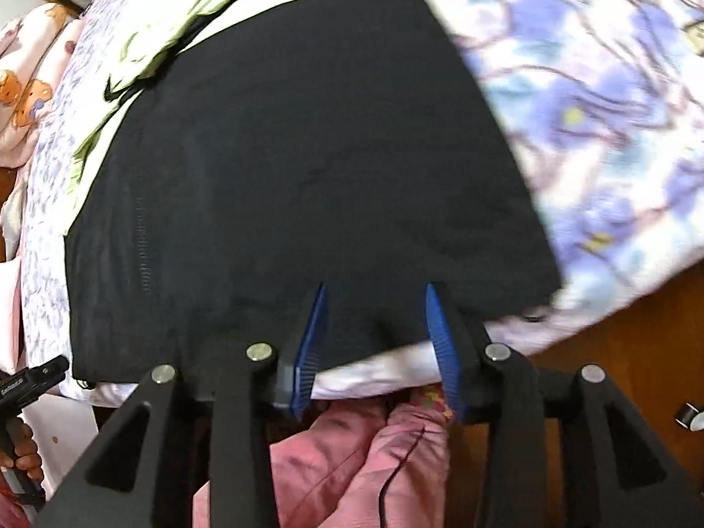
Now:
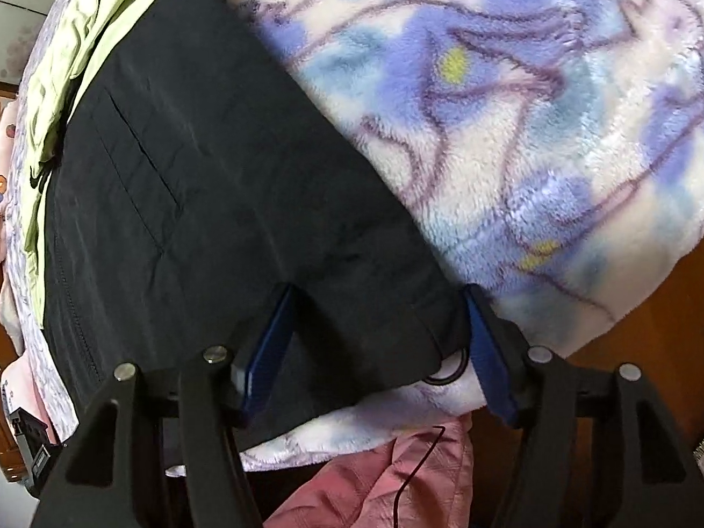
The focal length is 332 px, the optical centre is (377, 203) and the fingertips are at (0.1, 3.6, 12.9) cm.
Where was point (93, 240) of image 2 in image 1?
[219, 157]
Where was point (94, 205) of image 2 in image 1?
[237, 124]
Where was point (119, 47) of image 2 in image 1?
[295, 6]
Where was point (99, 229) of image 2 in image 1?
[235, 148]
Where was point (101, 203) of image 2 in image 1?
[248, 124]
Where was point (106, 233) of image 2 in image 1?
[245, 152]
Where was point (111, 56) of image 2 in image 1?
[275, 9]
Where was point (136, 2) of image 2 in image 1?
out of view
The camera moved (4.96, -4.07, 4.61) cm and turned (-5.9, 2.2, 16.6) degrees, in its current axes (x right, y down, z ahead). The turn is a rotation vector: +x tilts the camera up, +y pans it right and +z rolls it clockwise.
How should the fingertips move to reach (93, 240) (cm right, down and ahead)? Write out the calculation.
Match in image 1: (219, 157)
Lens distortion: too large to triangulate
Depth ≈ 13.8 cm
Right of the camera ≈ -16.4 cm
Down from the camera ≈ 2.1 cm
Offset = (right, down, depth) − fingertips = (-16.4, 2.1, 13.8) − (0.1, 3.6, 12.9) = (-16.5, -1.5, 0.9) cm
Would the fingertips close on that exact spot? no
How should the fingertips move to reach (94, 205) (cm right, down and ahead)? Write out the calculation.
Match in image 1: (237, 124)
Lens distortion: too large to triangulate
Depth ≈ 13.9 cm
Right of the camera ≈ -16.4 cm
Down from the camera ≈ 0.1 cm
Offset = (right, down, depth) − fingertips = (-16.4, 0.1, 13.9) − (0.1, 3.6, 12.9) = (-16.5, -3.5, 1.0) cm
Would the fingertips close on that exact spot? no
